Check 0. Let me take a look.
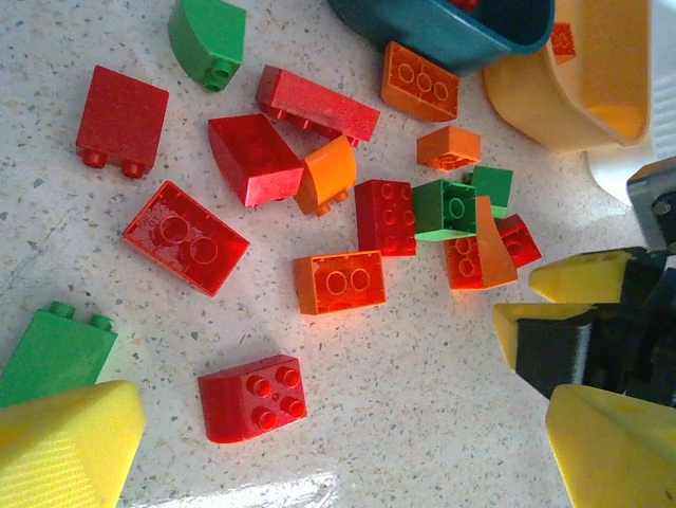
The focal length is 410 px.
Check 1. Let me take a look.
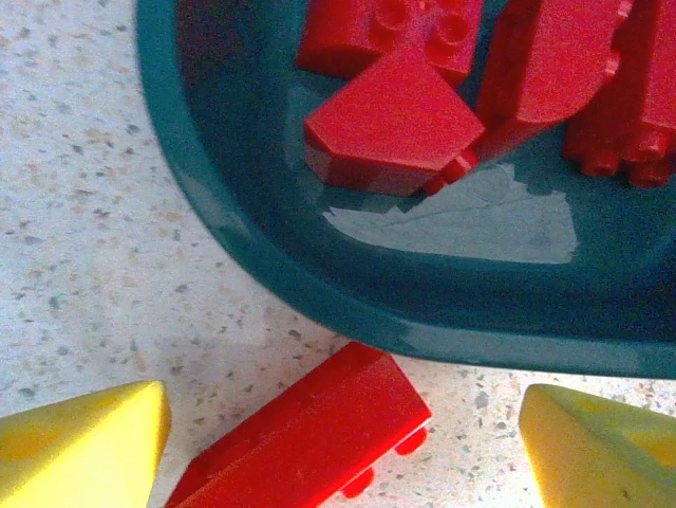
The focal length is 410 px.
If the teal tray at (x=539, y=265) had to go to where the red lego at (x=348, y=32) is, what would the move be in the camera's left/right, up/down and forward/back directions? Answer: 2.3 inches to the left, 2.4 inches up, 0.8 inches back
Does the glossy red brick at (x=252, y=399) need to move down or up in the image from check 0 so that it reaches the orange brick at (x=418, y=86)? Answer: up
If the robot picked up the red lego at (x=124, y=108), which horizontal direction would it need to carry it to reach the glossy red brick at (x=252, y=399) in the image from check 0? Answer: right
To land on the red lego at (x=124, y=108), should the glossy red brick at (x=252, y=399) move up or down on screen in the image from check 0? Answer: up
